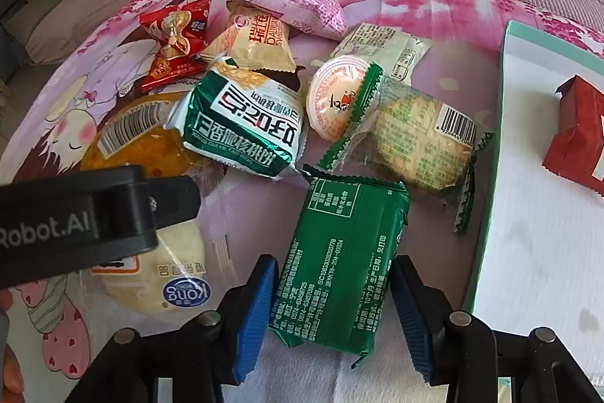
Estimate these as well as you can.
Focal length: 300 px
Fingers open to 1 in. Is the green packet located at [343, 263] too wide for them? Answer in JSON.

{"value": true}

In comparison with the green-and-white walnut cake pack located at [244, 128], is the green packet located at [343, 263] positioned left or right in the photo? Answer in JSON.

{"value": "right"}

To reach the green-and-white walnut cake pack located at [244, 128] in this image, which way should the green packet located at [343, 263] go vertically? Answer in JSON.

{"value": "up"}

